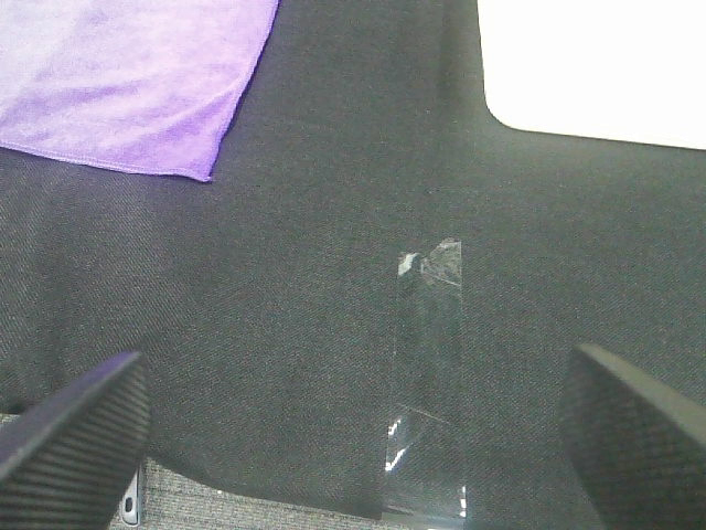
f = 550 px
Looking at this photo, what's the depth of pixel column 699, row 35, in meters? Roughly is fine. 0.53
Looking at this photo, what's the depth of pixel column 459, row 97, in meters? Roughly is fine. 0.47
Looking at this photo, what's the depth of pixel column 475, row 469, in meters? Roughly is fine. 0.32
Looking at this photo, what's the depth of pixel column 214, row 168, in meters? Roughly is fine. 0.41
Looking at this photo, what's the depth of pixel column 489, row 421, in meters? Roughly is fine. 0.33
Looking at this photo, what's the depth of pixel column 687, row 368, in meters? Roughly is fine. 0.36
